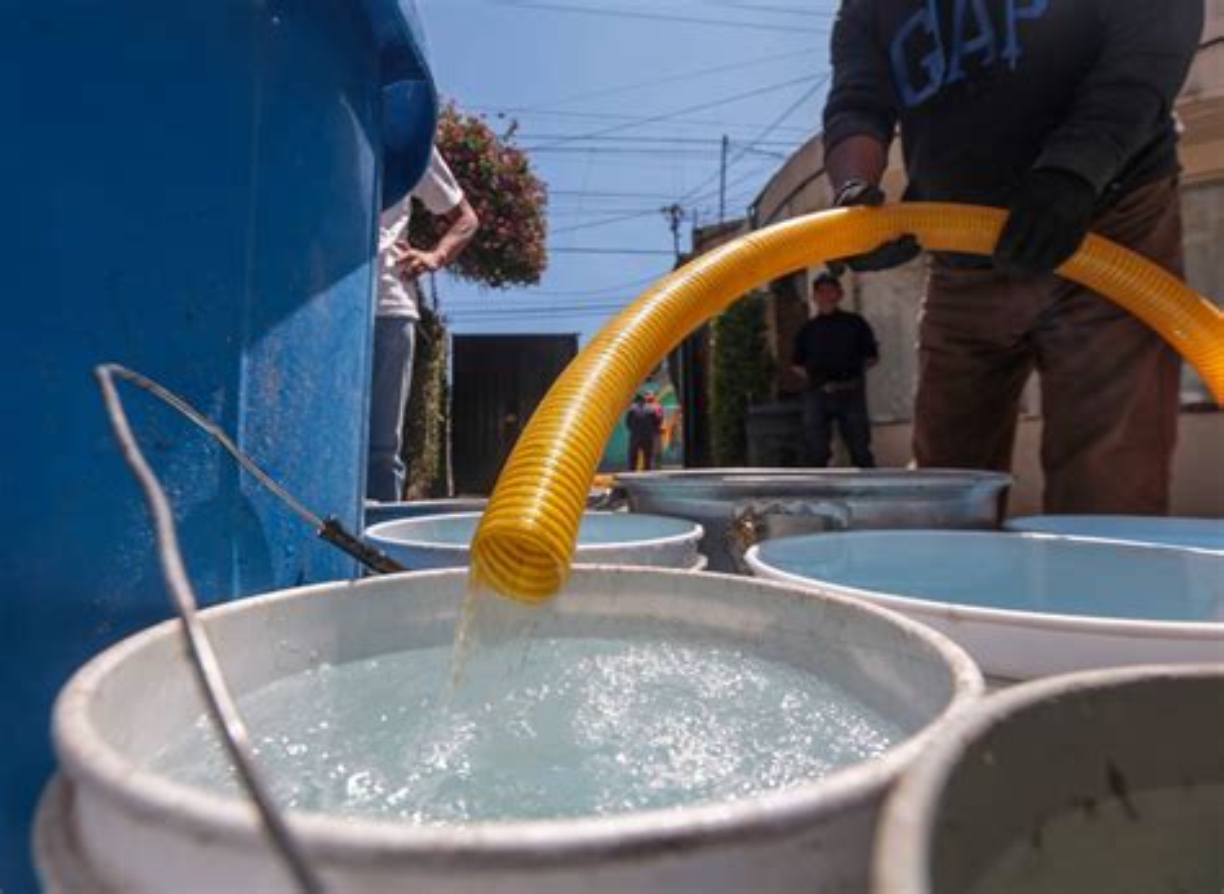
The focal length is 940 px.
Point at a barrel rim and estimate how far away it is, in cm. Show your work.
Pixel: (494, 838)
Endpoints: (68, 776), (982, 691)
Apparent size = sqrt((982 - 68)^2 + (776 - 691)^2) = 918 px
True size ≈ 30.9 cm
Depth = focal length * true size / apparent size = 940 * 30.9 / 918 = 31.6 cm
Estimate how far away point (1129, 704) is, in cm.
37.0
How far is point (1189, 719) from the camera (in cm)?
37.6
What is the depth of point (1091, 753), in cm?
36.5
